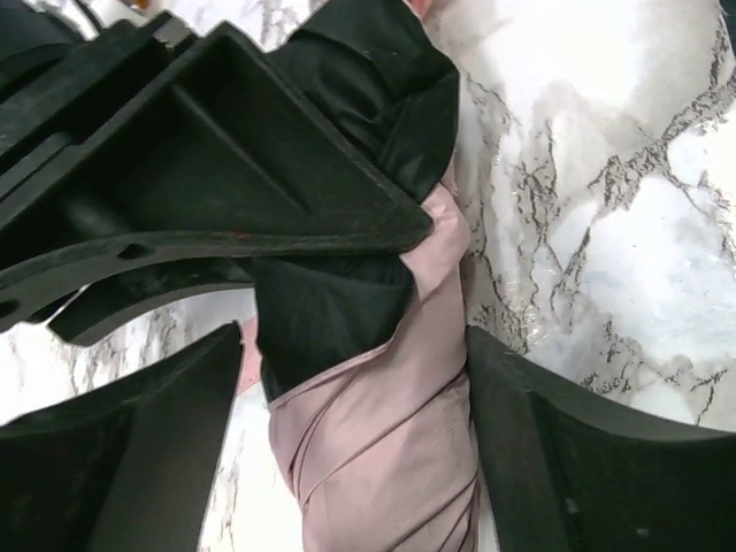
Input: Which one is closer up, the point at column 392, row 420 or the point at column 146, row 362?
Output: point at column 392, row 420
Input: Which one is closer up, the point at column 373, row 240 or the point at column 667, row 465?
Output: point at column 667, row 465
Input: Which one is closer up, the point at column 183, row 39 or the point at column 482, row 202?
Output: point at column 183, row 39
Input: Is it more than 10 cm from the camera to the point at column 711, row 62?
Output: yes
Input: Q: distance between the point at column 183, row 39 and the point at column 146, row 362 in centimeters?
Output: 18.4
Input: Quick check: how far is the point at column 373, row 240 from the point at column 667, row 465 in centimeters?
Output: 9.0
